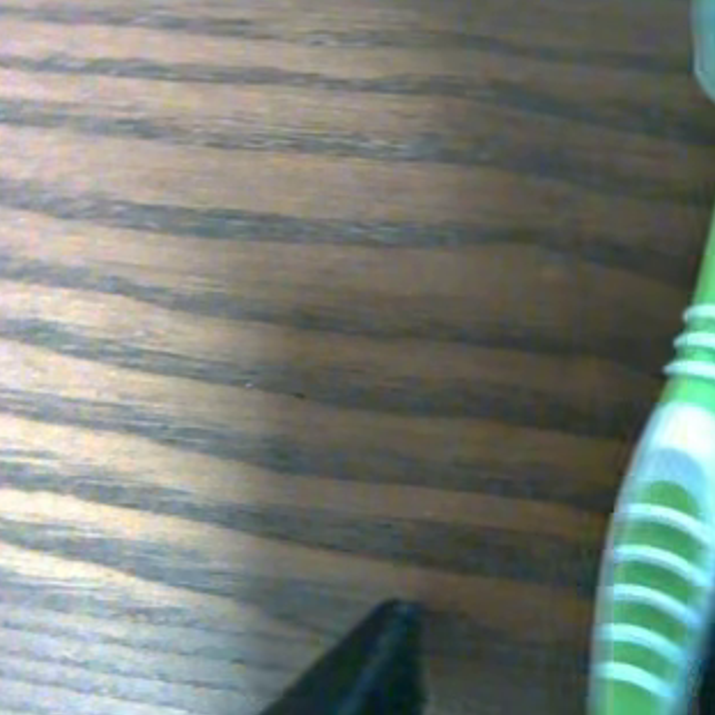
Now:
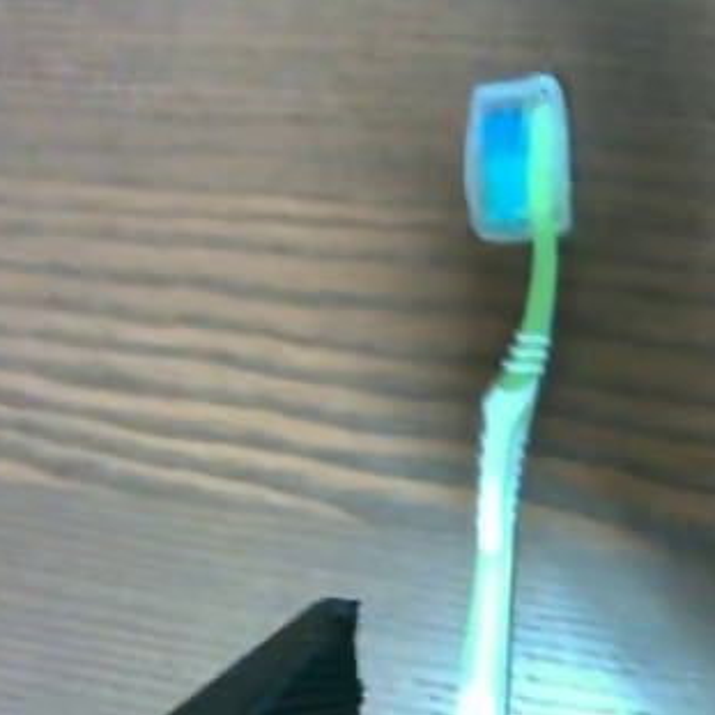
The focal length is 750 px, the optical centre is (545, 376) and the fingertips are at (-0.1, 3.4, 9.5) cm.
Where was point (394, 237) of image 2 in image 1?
[361, 107]
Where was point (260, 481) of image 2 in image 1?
[115, 561]
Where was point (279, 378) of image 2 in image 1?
[143, 371]
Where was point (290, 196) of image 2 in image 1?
[158, 24]
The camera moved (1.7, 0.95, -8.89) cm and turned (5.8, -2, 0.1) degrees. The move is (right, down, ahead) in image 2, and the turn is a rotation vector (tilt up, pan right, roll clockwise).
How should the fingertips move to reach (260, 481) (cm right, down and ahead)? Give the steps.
Same point in image 1: (115, 561)
Lens distortion: small
Without the rotation = (115, 561) rotated by (-5.8, 2, -0.1) degrees = (137, 640)
Shift in y = 640 − 481 = 159 px
Pixels from centre = 640 − 376 = 264 px
Depth = (focal length × move down − pixels from centre × move ahead) ÷ shift = (750 × 0.95 − 264 × (-8.89)) ÷ 159 = (712.5 − (-2346.96)) ÷ 159 = 3059.46 ÷ 159 = 19.2 cm
Right of the camera = (x − centre x) × depth ÷ focal length = (260 − 545) × 19.2 ÷ 750 = -7.3 cm
Down from the camera = (y − centre y) × depth ÷ focal length = (481 − 376) × 19.2 ÷ 750 = 2.7 cm
From the fingertips = (right, down, depth) − fingertips = (-7.3, 2.7, 19.2) − (-0.1, 3.4, 9.5) = (-7.2, -0.7, 9.7) cm
If I closed now, would that point be between the fingertips? no
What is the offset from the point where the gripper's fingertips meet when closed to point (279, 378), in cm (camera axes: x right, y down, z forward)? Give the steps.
Same point in image 1: (143, 371)
Lens distortion: small
Without the rotation = (143, 371) rotated by (-5.8, 2, -0.1) degrees = (174, 447)
Shift in x = 174 − 279 = -105 px
Pixels from centre = 174 − 545 = -371 px
Depth = (focal length × move right − pixels from centre × move ahead) ÷ shift = (750 × 1.7 − (-371) × (-8.89)) ÷ (-105) = (1275 − 3298.19) ÷ (-105) = -2023.19 ÷ (-105) = 19.3 cm
Right of the camera = (x − centre x) × depth ÷ focal length = (279 − 545) × 19.3 ÷ 750 = -6.8 cm
Down from the camera = (y − centre y) × depth ÷ focal length = (378 − 376) × 19.3 ÷ 750 = 0.1 cm
From the fingertips = (right, down, depth) − fingertips = (-6.8, 0.1, 19.3) − (-0.1, 3.4, 9.5) = (-6.7, -3.3, 9.8) cm
If I closed now, would that point be between the fingertips? no
